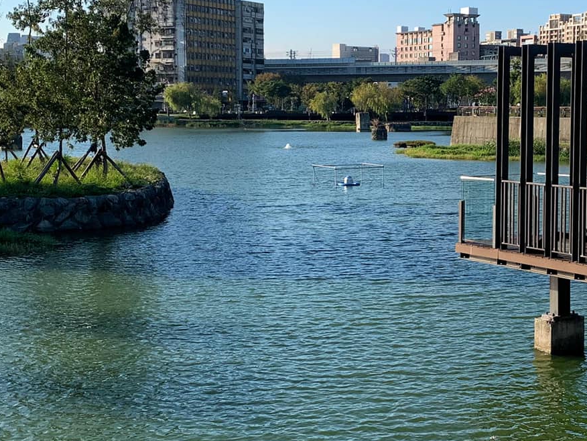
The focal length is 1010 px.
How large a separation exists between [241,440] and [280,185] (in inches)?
2039

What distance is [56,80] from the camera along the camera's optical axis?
5004 centimetres

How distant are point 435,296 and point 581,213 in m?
9.71

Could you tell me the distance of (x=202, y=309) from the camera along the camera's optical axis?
26.9 m

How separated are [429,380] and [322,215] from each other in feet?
99.2

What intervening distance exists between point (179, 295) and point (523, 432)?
584 inches

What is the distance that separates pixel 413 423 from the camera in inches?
652

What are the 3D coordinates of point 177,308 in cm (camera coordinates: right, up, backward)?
(-302, -230, -2714)

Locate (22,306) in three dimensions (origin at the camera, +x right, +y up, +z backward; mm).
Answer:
(-7133, -2257, -27811)

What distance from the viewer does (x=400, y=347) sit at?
2186cm

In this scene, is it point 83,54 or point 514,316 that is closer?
point 514,316

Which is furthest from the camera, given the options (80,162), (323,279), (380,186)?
(380,186)

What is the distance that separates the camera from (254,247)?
38.5m

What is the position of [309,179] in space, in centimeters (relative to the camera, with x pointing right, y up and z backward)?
(124, 294, -7237)

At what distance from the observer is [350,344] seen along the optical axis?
22.4 metres

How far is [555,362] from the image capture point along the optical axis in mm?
19930

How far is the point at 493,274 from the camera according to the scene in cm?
3097

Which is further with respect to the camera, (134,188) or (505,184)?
(134,188)

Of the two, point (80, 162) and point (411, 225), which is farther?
point (80, 162)

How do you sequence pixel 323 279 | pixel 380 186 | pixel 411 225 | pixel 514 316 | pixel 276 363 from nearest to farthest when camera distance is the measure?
1. pixel 276 363
2. pixel 514 316
3. pixel 323 279
4. pixel 411 225
5. pixel 380 186

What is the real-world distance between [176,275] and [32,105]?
20.7 m

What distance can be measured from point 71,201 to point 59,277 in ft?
40.9

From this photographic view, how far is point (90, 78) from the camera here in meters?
51.0
